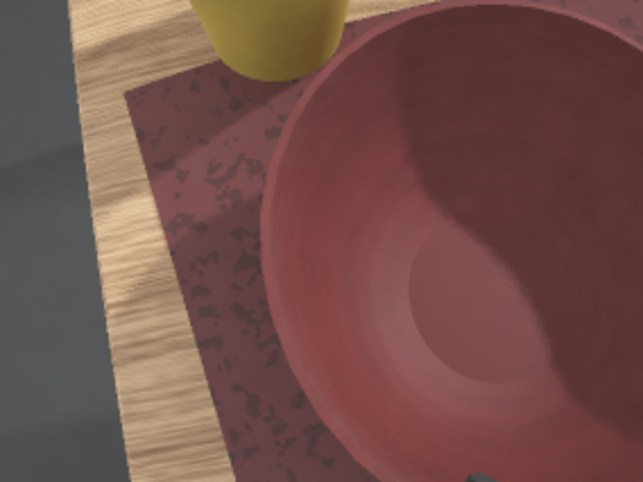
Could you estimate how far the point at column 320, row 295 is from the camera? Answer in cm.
23.8 centimeters
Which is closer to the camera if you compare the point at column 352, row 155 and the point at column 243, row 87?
the point at column 352, row 155
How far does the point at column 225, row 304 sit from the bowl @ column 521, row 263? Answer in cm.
12.8 centimeters
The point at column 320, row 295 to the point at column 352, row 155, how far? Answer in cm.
5.6 centimeters
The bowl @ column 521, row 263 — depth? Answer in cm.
27.2 centimeters
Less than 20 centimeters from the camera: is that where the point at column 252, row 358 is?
no
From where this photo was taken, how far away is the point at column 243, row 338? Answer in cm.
26.4 centimeters
